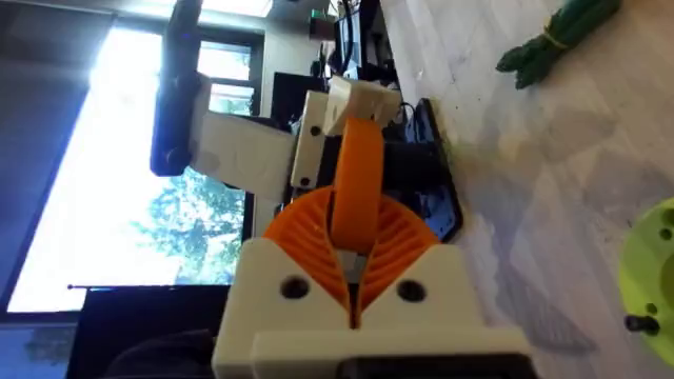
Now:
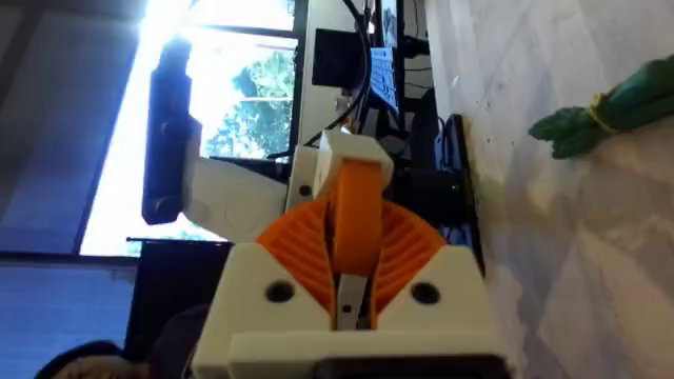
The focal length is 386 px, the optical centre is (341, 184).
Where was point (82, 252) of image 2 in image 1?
[11, 308]
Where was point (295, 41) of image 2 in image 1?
[251, 90]
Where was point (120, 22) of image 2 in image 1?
[70, 69]
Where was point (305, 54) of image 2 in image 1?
[262, 99]
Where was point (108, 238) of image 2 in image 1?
[44, 291]
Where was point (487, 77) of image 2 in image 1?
[450, 58]
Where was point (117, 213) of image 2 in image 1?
[56, 263]
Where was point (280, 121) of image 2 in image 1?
hidden
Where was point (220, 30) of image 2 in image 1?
hidden
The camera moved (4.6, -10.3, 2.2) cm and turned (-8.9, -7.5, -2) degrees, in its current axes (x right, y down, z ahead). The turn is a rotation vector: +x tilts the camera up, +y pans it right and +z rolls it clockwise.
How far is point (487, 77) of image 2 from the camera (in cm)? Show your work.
Same point in image 1: (450, 58)
Lens distortion: small
With the camera's turn undone = (450, 58) rotated by (8.9, 7.5, 2) degrees = (523, -16)
Disparity in y = -16 - 77 = -93 px
Pixels from centre = -16 - 184 = -200 px
Depth = (focal length * move down - pixels from centre * move ahead) / disparity = (386 * (-10.3) - (-200) * 2.2) / (-93) = (-3975.8 - (-440)) / (-93) = -3535.8 / (-93) = 38.0 cm
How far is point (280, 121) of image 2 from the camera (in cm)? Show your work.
Same point in image 1: hidden, so can't triangulate
Depth by eye: about 210.7 cm
